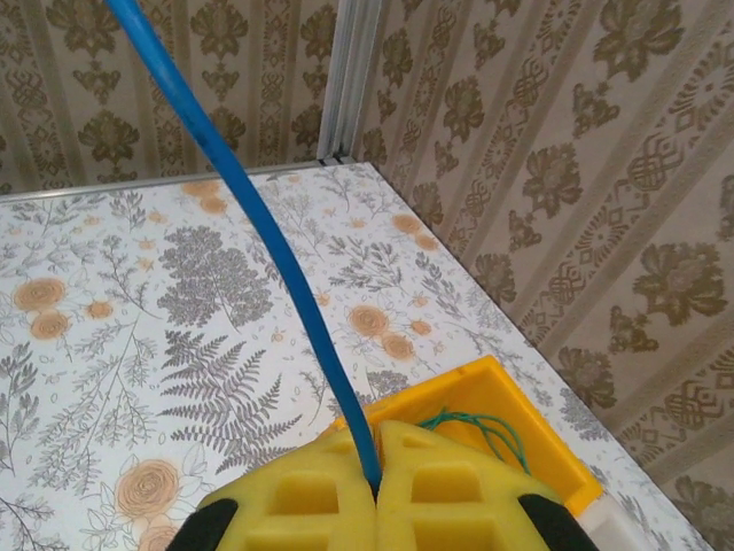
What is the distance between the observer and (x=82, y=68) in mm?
500

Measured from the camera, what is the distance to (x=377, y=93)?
0.64 m

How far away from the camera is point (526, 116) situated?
17.06 inches

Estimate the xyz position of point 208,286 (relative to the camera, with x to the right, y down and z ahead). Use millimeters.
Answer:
(-163, 11, 450)

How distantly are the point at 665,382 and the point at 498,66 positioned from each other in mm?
332

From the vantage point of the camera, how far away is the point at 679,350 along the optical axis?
0.36 m

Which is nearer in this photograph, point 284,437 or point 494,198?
point 284,437

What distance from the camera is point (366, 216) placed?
0.59 m

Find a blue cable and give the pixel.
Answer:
(266, 240)

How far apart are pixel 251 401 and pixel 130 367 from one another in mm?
105

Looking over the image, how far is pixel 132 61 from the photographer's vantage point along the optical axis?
1.707 feet

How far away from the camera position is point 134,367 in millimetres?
372

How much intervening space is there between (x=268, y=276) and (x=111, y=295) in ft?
0.49

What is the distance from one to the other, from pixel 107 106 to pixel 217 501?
61.2cm

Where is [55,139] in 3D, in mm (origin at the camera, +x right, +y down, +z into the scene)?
(-381, -164, 536)

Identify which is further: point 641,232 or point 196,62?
point 196,62

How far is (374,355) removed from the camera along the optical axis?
0.43m

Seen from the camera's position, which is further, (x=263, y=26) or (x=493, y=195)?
(x=263, y=26)
